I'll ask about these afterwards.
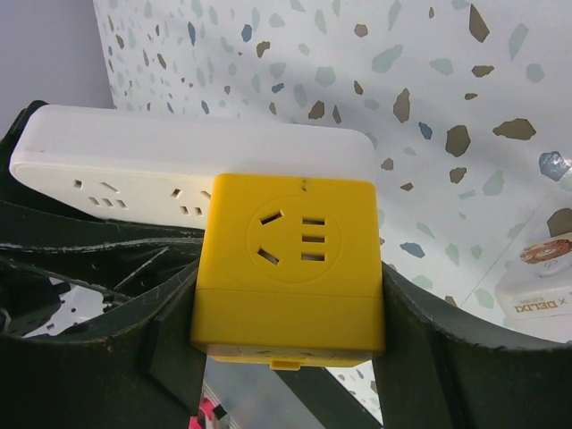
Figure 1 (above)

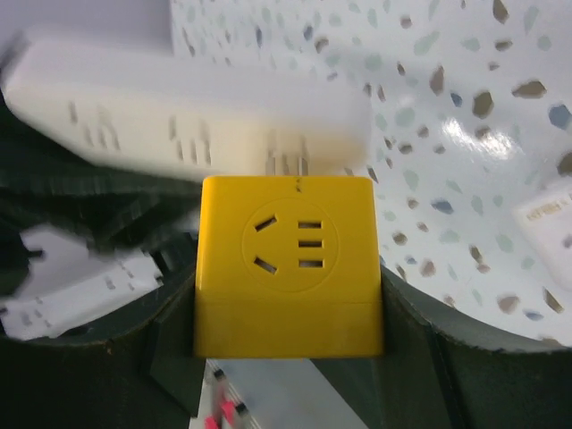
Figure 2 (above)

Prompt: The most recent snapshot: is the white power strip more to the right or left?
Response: Left

